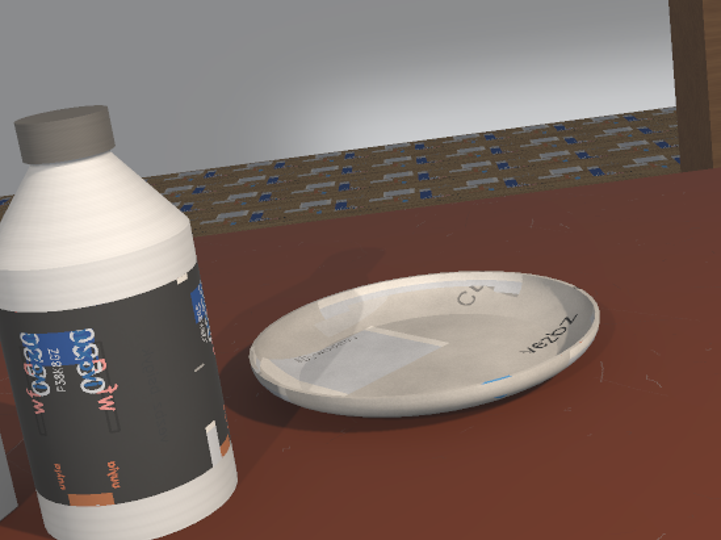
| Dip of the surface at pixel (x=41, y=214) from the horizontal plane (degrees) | 52 |
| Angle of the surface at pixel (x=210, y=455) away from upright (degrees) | 0 |
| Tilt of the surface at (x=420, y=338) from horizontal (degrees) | 0 |
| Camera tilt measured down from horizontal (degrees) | 16 |
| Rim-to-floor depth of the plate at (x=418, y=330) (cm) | 1.5 |
